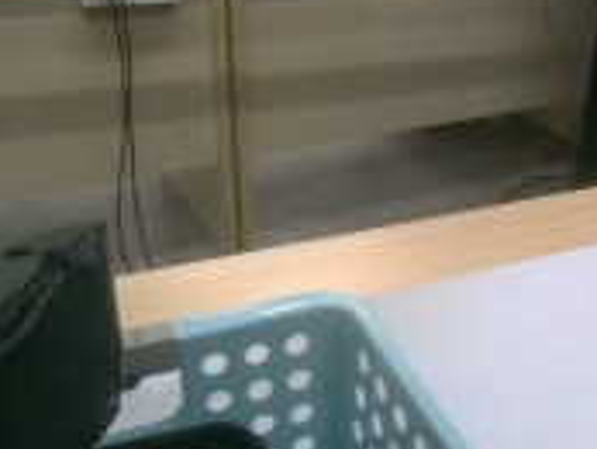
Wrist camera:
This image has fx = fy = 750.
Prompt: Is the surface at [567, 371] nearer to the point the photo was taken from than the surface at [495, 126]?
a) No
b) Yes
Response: b) Yes

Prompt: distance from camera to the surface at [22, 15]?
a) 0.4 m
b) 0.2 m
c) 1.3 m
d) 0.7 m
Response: c) 1.3 m

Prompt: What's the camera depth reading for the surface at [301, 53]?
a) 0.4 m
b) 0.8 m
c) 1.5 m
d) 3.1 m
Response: c) 1.5 m

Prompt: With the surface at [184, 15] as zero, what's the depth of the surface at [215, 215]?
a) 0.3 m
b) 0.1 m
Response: a) 0.3 m

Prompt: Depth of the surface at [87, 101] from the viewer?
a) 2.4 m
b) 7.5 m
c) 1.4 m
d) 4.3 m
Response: c) 1.4 m

